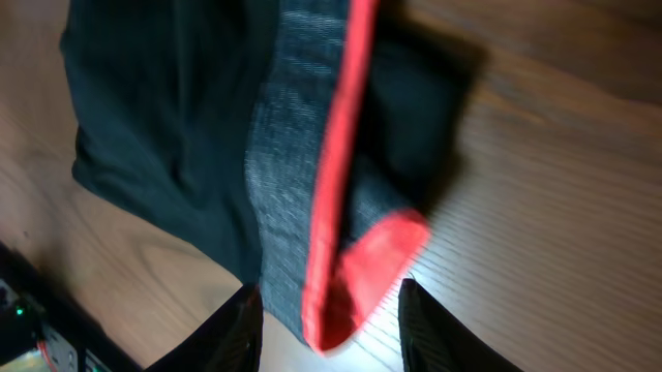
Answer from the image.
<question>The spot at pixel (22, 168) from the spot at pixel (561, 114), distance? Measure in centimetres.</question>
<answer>Roughly 53.3 centimetres</answer>
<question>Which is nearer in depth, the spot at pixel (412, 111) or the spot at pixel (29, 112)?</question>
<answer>The spot at pixel (412, 111)</answer>
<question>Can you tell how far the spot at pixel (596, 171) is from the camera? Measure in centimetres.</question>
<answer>Roughly 14.6 centimetres</answer>
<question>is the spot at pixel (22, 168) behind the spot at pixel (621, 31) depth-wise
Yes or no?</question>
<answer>Yes</answer>
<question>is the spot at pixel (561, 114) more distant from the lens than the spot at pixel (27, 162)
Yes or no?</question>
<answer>No</answer>
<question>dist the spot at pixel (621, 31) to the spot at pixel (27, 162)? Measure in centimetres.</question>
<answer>Roughly 53.3 centimetres</answer>
